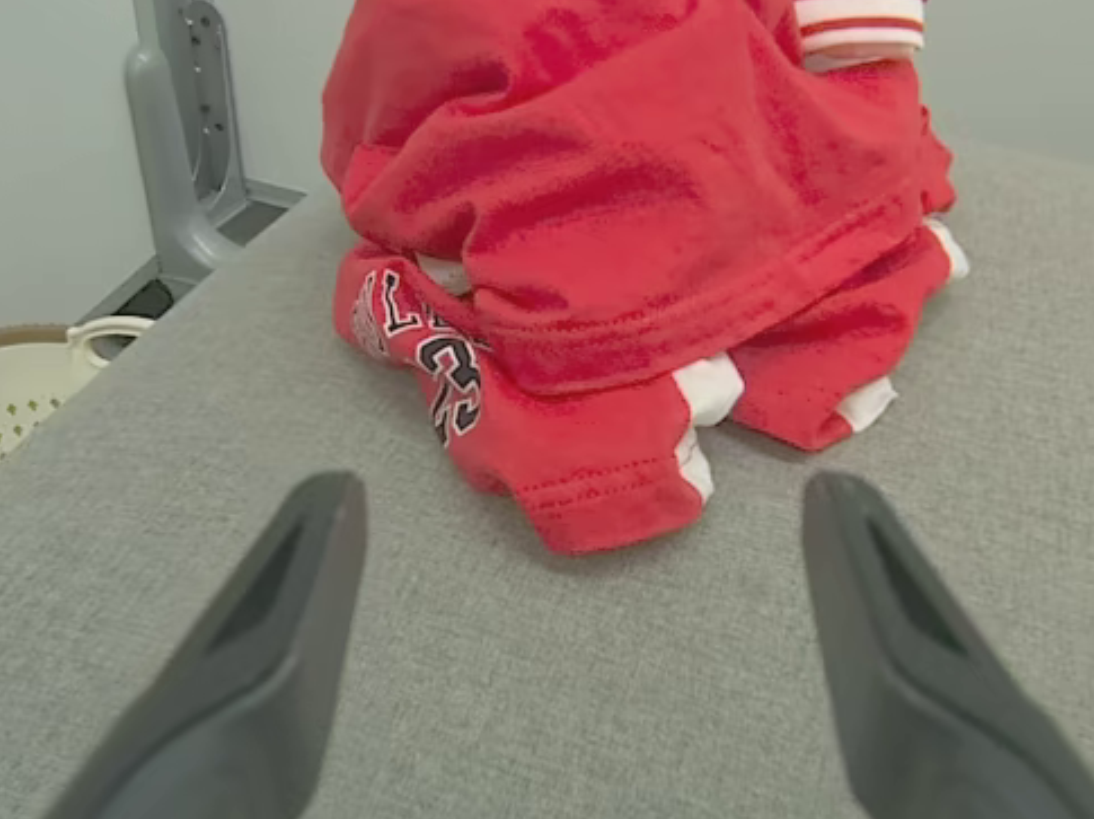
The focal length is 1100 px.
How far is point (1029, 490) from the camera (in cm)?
30.1
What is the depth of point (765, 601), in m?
0.270
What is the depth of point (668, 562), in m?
0.278
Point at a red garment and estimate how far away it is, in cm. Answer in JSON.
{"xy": [598, 147], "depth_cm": 27.9}
